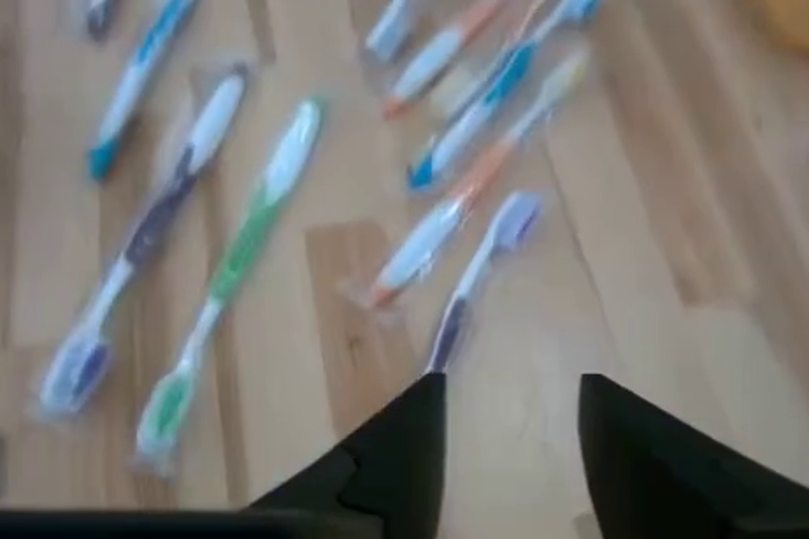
1. Forward gap along the tool axis between gripper tips and the brushes at pixel <427, 239>? Give it in m. Number only.
0.163
2. Is the gripper currently to the right of the brushes at pixel <427, 239>, so that it must move left?
yes
